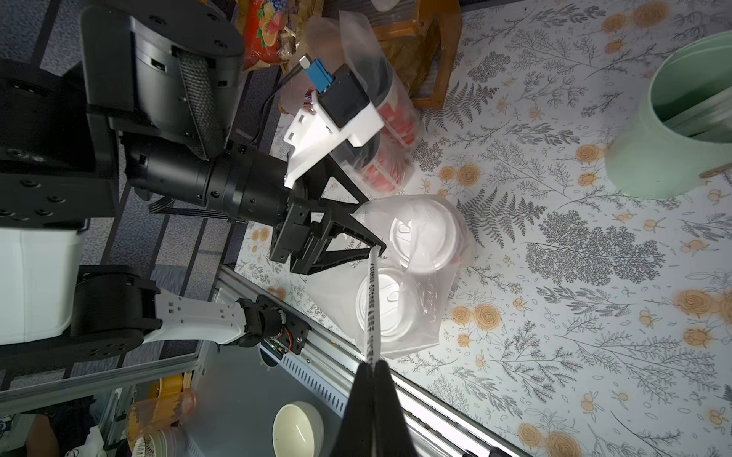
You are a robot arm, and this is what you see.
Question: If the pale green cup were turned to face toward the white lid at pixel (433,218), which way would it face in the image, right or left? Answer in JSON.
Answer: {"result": "left"}

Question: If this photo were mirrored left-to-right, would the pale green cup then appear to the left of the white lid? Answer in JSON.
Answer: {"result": "yes"}

